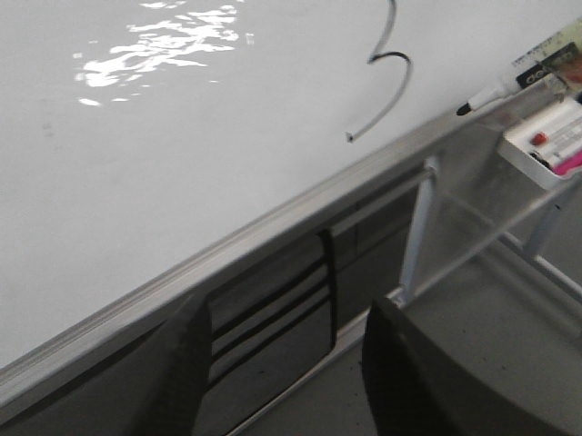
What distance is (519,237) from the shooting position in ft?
3.739

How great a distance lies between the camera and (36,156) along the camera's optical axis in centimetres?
24.2

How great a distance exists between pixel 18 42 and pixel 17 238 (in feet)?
0.336

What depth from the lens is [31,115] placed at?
237 mm

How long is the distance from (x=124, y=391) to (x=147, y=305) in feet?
0.740

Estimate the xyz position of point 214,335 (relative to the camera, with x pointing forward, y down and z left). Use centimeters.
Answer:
(40.8, 12.3, 7.0)

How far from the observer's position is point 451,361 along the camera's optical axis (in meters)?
0.085

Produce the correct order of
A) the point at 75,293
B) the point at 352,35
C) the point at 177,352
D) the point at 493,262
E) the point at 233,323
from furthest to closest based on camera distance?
the point at 493,262 > the point at 233,323 > the point at 352,35 > the point at 75,293 > the point at 177,352

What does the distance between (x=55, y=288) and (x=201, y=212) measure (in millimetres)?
93

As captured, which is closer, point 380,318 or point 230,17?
point 380,318

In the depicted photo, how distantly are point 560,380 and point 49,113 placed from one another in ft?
3.744

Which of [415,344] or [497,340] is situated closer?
[415,344]

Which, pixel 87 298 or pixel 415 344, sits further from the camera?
pixel 87 298

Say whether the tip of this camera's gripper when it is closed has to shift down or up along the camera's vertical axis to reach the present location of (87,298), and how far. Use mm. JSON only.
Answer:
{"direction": "down", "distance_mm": 25}

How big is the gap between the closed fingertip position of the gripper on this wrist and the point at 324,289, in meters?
0.368

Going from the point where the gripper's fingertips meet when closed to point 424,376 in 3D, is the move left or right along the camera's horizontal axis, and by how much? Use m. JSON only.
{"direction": "right", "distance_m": 0.023}

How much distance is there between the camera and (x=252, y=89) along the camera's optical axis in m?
0.287

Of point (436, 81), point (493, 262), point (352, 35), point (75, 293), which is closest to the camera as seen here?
point (75, 293)

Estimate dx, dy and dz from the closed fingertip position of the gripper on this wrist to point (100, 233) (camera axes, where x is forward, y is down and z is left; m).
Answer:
(0.147, -0.013, 0.111)

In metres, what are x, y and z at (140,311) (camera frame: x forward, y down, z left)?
(0.281, 0.069, 0.094)

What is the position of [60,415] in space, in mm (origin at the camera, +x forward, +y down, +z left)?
(62, 30, 32)

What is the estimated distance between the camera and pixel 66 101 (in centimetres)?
24.4

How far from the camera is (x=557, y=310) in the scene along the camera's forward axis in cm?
110.4

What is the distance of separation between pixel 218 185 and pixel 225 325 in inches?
6.81

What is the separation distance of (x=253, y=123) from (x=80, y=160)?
0.344ft

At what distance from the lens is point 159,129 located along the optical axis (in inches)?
10.52

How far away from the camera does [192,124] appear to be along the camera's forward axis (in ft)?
0.903
